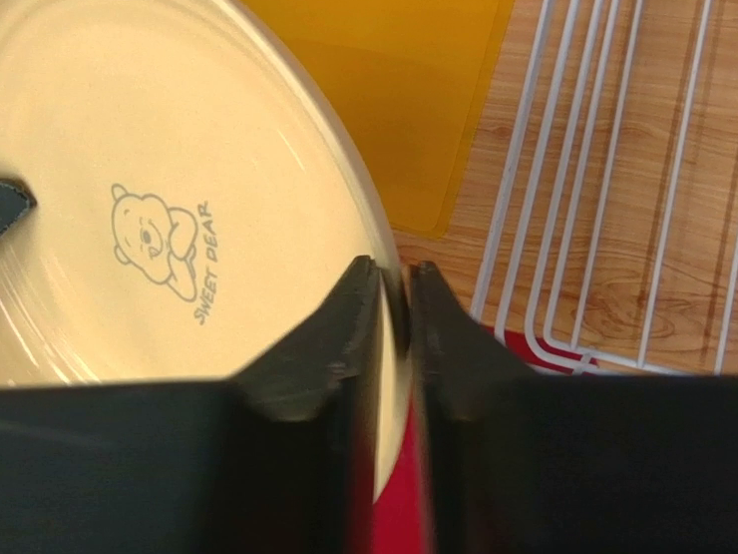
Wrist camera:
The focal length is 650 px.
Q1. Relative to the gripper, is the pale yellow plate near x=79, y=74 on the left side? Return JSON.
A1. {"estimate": true}

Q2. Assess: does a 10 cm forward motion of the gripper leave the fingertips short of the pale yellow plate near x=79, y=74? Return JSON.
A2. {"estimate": false}

